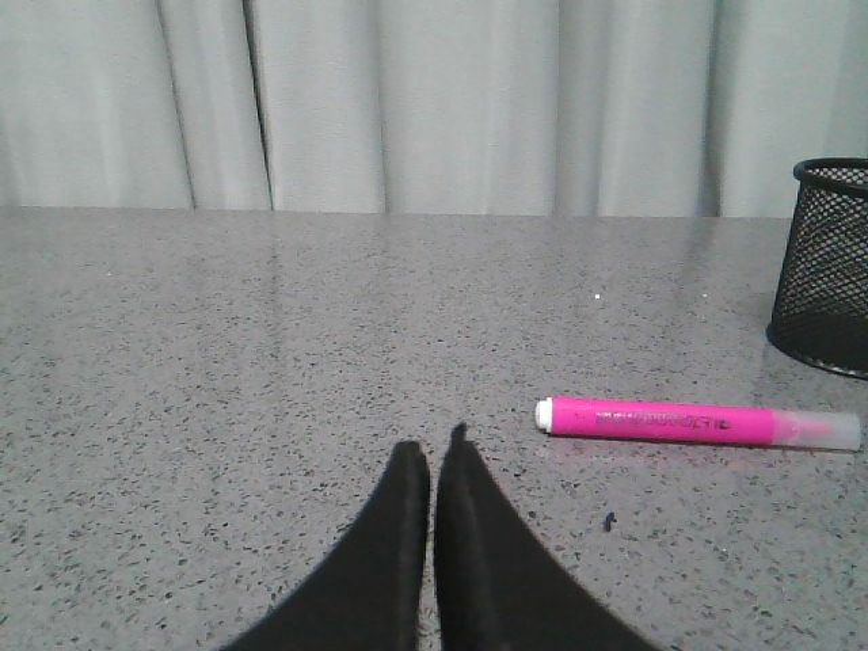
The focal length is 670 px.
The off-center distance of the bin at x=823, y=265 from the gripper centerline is 199 millimeters to the right.
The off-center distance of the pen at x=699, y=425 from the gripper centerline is 112 millimeters to the right.
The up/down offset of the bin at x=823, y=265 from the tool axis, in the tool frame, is 32 millimeters down.
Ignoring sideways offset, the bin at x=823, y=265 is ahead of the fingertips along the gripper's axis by 224 millimeters.
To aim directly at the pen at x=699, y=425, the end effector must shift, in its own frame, down.
